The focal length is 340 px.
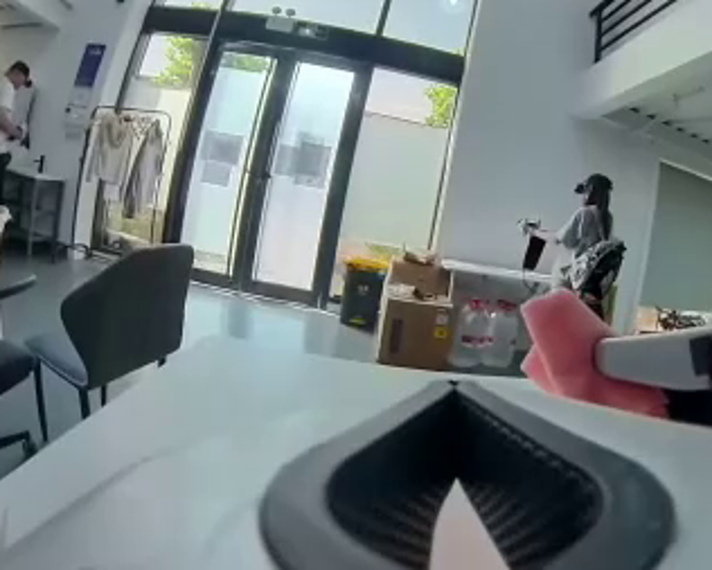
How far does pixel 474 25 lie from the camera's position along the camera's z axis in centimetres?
240.4

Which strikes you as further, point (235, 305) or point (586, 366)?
point (235, 305)

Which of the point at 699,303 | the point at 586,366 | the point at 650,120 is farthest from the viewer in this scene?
the point at 699,303

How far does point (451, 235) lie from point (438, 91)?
4.567 feet

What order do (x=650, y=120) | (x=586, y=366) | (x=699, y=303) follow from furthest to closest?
1. (x=699, y=303)
2. (x=650, y=120)
3. (x=586, y=366)

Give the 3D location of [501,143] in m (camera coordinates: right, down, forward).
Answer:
(1.234, -1.225, 2.600)

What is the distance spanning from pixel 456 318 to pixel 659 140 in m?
2.823

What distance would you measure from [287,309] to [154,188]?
1558 millimetres

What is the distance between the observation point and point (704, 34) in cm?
96.7

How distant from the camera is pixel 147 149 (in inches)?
104.13

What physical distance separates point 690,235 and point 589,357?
431.8 centimetres

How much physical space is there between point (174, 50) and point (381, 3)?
2125mm

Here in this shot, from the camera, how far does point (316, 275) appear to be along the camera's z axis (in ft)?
10.402

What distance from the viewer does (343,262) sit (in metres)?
3.146

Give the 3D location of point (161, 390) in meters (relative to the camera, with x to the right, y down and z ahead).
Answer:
(-0.244, 0.135, 0.423)

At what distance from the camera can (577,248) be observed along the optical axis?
5.722 feet

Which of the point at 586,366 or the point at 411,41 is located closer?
the point at 586,366

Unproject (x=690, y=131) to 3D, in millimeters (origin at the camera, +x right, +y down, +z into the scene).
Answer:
(3415, -1484, 2207)

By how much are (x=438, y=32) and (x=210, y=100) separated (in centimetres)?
228.8

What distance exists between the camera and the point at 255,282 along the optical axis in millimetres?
3235

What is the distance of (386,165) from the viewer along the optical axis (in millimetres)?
2961

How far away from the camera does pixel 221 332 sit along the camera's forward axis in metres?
2.437
